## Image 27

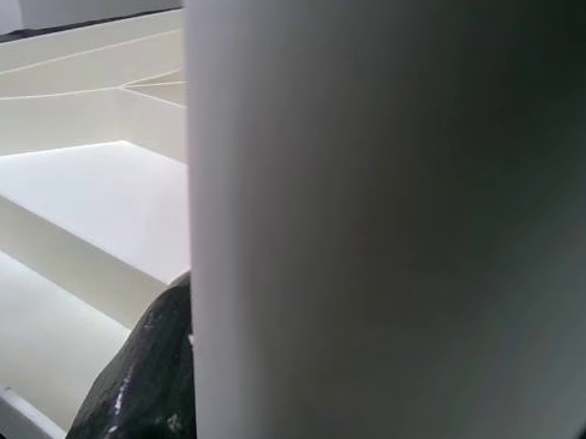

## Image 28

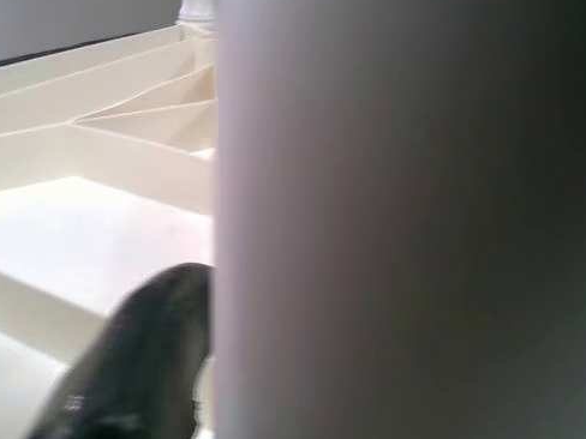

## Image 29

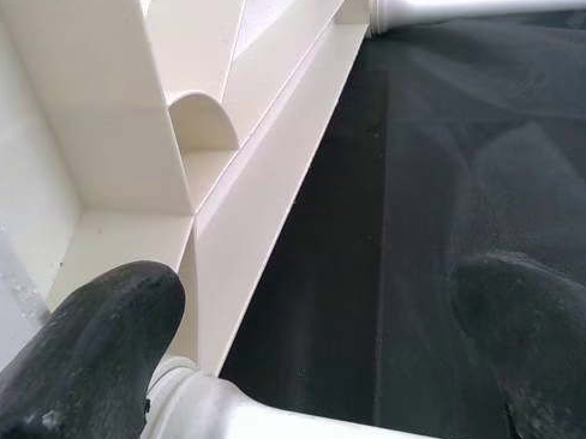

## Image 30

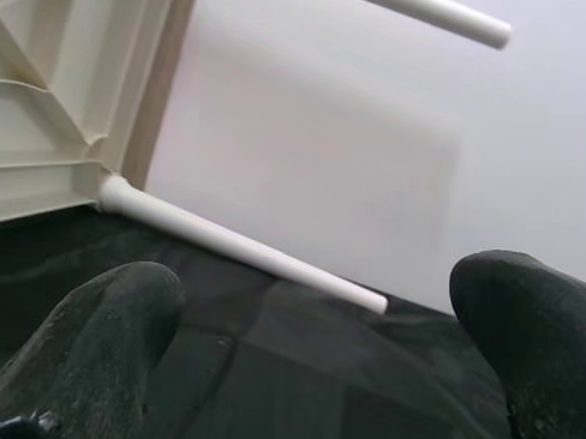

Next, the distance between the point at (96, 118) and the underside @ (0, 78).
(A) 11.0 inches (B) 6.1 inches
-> (B) 6.1 inches
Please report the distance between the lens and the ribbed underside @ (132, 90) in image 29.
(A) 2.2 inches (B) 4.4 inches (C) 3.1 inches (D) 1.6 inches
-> (B) 4.4 inches
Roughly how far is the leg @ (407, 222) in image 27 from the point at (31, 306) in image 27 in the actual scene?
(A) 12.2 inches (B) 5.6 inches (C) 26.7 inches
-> (B) 5.6 inches
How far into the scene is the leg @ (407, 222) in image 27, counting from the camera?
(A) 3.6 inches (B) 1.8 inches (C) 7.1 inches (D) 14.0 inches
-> (B) 1.8 inches
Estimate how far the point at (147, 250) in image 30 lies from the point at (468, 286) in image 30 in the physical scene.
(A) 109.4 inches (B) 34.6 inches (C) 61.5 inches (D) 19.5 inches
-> (D) 19.5 inches
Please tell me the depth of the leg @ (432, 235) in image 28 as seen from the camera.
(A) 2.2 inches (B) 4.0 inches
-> (A) 2.2 inches
